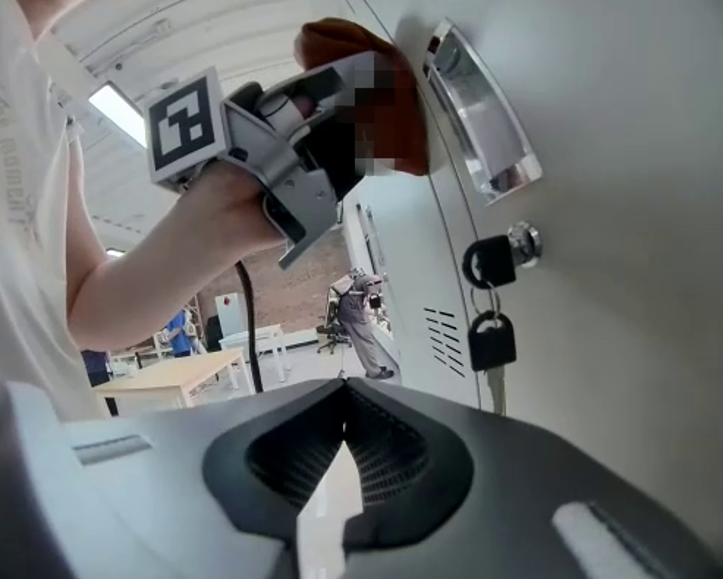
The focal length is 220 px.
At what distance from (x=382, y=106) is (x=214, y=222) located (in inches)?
5.85

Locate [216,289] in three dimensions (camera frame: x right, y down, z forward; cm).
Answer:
(-308.8, 4.2, 417.9)

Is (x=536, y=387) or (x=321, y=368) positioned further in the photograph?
(x=321, y=368)

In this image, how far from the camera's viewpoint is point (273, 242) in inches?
6.11

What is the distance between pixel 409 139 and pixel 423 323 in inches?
7.50

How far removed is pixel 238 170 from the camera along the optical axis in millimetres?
116

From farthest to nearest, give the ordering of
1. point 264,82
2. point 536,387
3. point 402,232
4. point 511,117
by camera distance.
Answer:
point 264,82, point 402,232, point 536,387, point 511,117

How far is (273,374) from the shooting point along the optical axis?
327.5cm

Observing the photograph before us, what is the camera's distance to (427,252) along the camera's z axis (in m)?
0.198

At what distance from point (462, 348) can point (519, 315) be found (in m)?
0.078

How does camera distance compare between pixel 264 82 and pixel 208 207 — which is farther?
pixel 264 82

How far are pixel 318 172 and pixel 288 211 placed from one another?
3.5 cm

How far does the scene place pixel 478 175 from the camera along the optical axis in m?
0.104

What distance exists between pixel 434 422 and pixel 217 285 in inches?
202.23

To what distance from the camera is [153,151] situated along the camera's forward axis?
9.3cm

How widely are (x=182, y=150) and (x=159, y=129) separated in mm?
26

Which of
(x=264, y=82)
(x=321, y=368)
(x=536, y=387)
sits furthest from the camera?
(x=321, y=368)

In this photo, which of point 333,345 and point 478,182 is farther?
point 333,345

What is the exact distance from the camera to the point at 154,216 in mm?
2444

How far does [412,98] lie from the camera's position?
0.428 ft

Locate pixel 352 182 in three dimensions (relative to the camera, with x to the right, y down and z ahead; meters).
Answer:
(-0.007, -0.092, 0.178)

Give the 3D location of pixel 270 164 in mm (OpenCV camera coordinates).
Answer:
(-55, -76, 117)

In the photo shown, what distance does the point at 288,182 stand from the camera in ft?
0.431
